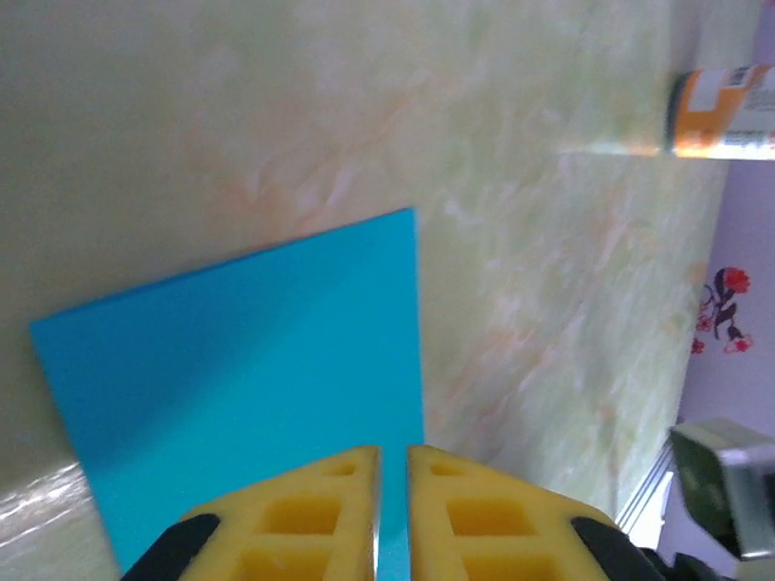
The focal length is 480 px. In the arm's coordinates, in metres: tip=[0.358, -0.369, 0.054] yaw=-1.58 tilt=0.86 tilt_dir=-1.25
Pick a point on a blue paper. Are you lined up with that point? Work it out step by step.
Blue paper: pixel (200, 384)
Spot straight below the gripper: (281, 379)
Error right in the image ≈ -0.021 m
Error up in the image ≈ 0.006 m
Image right, in the arm's axes = (cos(yaw), sin(yaw)) = (cos(-1.58), sin(-1.58)) = (-0.009, -1.000)
Image up, in the arm's axes = (-sin(yaw), cos(yaw)) = (1.000, -0.009)
Move = error right × image right + error up × image up = -0.021 × (-0.009, -1.000) + 0.006 × (1.000, -0.009) = (0.006, 0.021) m
New position = tip + move = (0.358, -0.369) + (0.006, 0.021) = (0.364, -0.348) m
Length of the move = √(0.006² + 0.021²) = 0.022 m
Lined up (within 0.02 m)? 0.022 ≥ 0.02, so no
